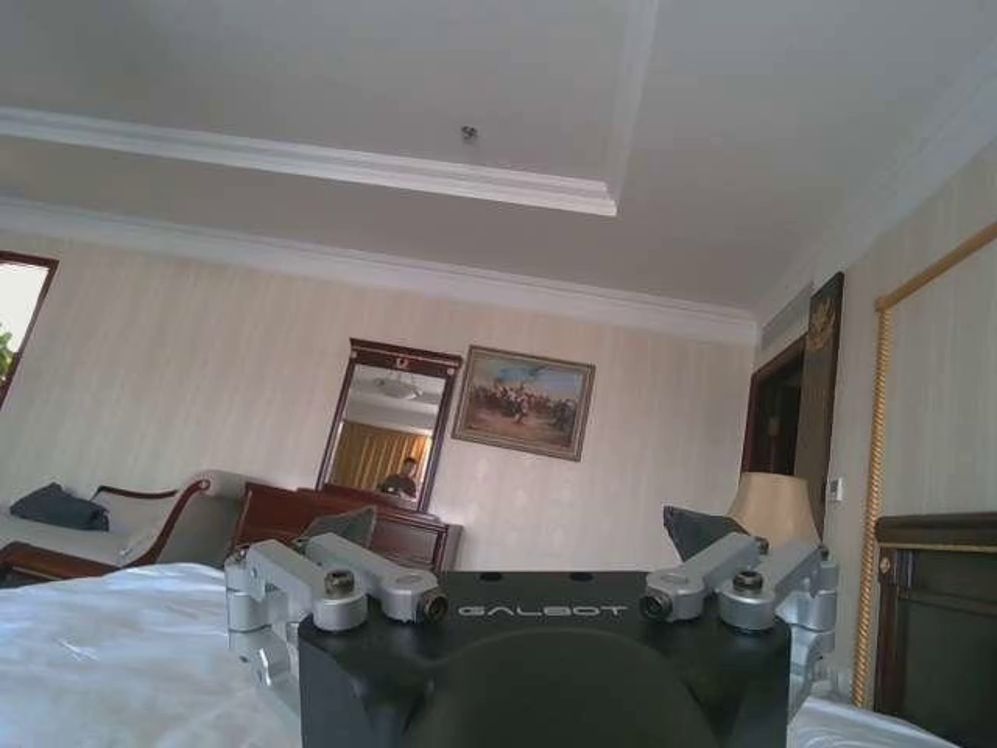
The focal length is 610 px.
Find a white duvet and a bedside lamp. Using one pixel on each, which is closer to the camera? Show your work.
White duvet: pixel (116, 661), depth ≈ 92.0 cm
Bedside lamp: pixel (770, 507), depth ≈ 214.3 cm
Comparison: 92.0 < 214.3
Closer to the camera: white duvet
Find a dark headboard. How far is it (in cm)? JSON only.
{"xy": [937, 653], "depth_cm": 144.5}
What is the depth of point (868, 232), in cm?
232.4
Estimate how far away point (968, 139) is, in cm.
175.3
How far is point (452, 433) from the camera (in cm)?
365.6
